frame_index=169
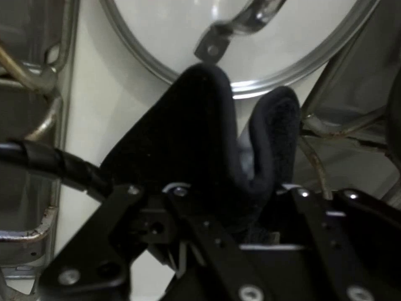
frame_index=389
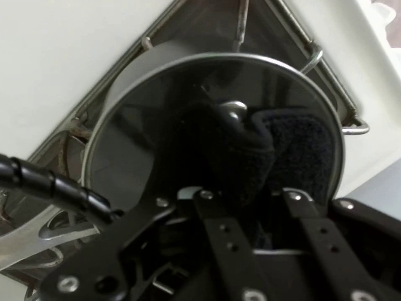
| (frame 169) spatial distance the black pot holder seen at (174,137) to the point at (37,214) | 19 cm |
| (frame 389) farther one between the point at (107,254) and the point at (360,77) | the point at (360,77) |
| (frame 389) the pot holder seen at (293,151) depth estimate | 16 cm |
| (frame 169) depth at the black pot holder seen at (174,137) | 14 cm |
